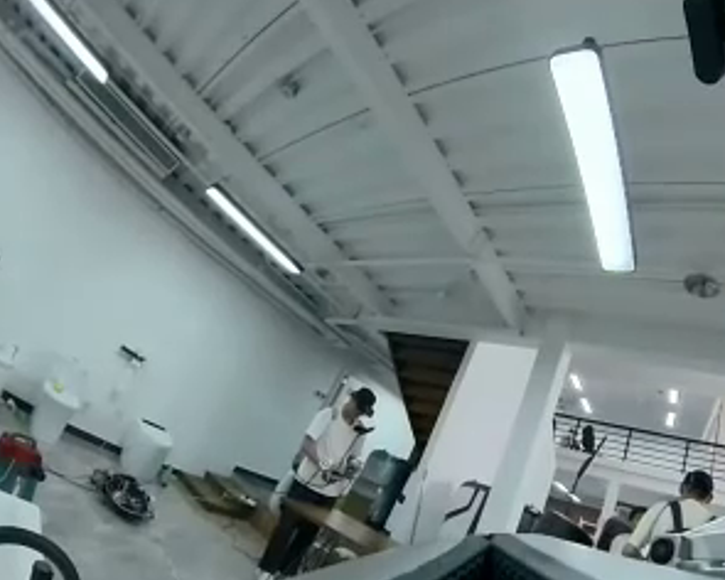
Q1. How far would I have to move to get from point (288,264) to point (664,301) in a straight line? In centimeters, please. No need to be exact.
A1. 348 cm

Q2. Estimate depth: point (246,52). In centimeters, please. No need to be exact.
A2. 250 cm

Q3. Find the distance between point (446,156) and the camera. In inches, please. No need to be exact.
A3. 93 in

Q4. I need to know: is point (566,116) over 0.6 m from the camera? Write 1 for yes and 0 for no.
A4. 1

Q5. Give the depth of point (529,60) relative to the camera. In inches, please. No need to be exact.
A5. 61 in

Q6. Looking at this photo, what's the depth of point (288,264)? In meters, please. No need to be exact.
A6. 4.00 m

